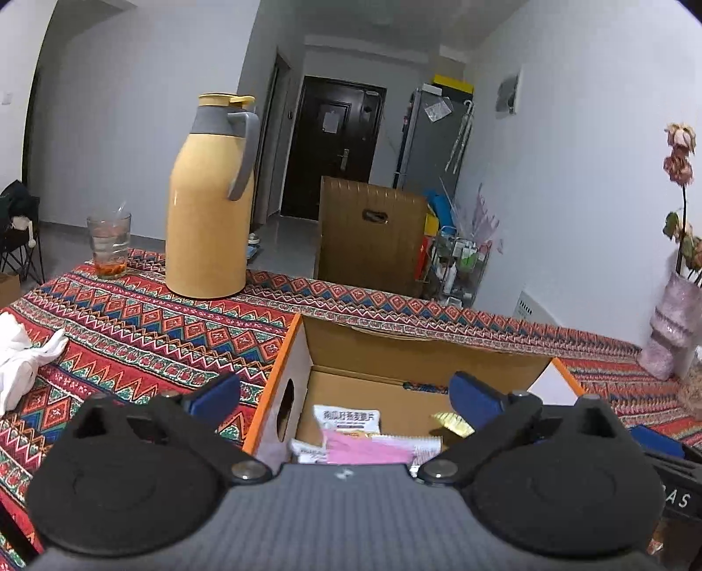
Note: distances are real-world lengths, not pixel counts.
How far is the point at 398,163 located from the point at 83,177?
3144 mm

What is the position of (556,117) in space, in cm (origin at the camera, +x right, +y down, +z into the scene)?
(104.3, -86.8, 120.1)

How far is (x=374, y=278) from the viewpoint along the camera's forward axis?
1.135 m

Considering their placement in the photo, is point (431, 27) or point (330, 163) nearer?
point (431, 27)

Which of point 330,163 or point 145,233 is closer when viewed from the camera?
point 145,233

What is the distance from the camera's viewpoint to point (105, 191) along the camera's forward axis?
94.09 inches

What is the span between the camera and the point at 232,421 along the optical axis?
0.270 m

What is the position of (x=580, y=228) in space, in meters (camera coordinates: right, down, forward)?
(0.936, -0.261, 1.047)

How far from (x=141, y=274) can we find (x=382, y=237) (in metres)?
0.786

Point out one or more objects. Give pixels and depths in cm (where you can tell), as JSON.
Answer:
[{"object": "yellow wrapper", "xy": [452, 423]}, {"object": "white snack pouch", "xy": [349, 420], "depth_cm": 28.4}, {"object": "pink packet", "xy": [364, 450], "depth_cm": 23.4}, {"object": "patterned tablecloth", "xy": [145, 330], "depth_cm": 35.8}, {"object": "cardboard box", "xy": [421, 352], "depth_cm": 35.2}]

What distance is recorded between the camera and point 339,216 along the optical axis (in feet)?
3.444

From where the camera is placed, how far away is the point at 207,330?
1.289ft

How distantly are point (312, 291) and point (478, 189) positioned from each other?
212.0 centimetres

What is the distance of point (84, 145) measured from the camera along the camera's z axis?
7.162 feet

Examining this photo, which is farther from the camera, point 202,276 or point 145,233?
point 145,233

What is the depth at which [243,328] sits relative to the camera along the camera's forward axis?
41.7cm

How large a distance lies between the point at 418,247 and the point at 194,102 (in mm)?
2249

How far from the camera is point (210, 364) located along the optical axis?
33.5cm
